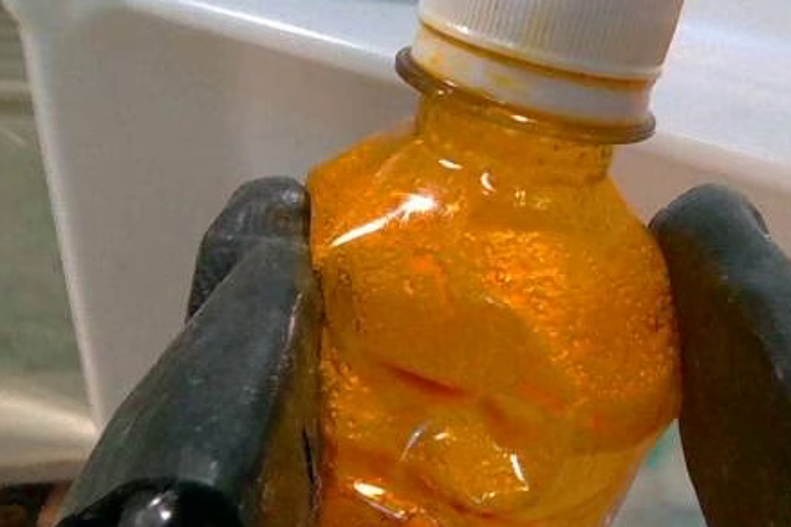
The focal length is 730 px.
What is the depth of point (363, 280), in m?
0.079
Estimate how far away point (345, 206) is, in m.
0.086
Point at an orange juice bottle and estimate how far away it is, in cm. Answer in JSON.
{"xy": [499, 352], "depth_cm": 7.7}
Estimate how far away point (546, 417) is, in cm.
7.7
